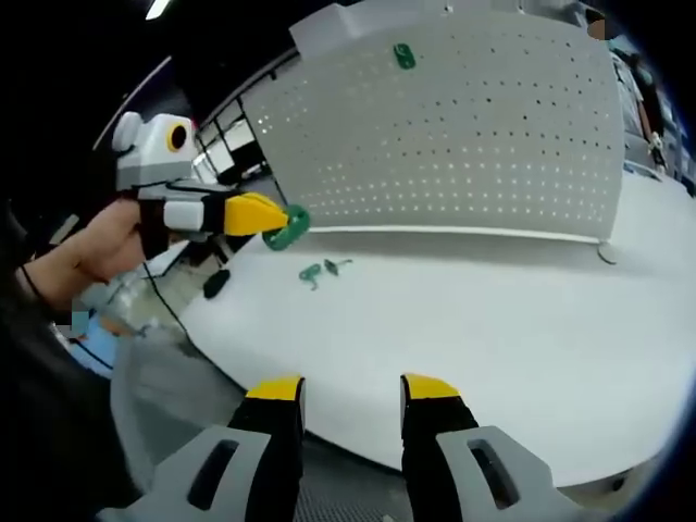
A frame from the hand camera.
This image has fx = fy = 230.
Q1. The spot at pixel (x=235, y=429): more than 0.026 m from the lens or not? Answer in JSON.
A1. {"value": true}

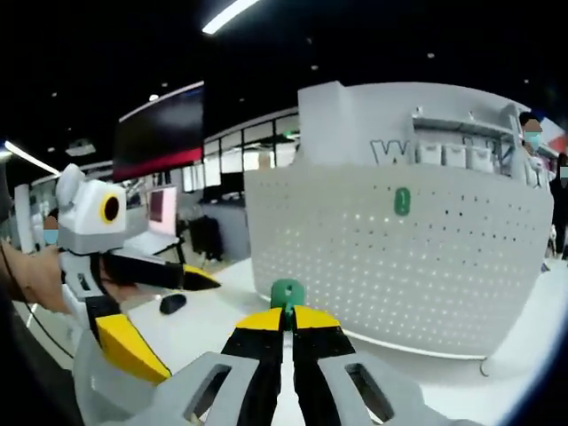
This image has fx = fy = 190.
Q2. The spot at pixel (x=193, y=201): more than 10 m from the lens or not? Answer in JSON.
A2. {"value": false}

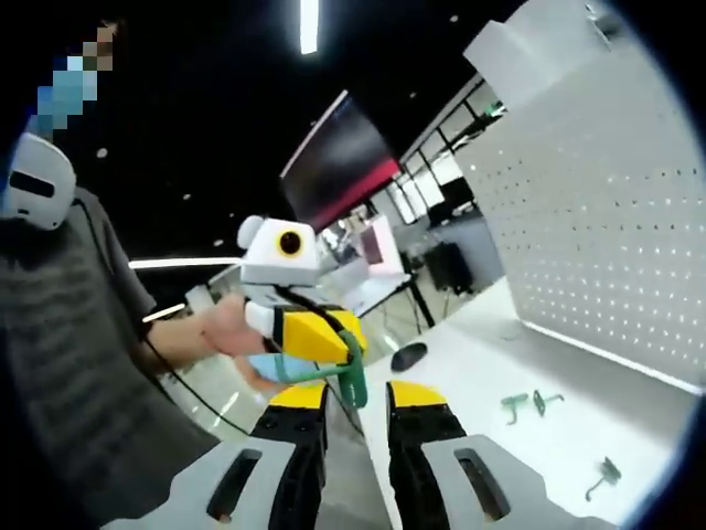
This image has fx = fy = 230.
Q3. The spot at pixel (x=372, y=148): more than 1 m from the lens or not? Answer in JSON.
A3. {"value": false}

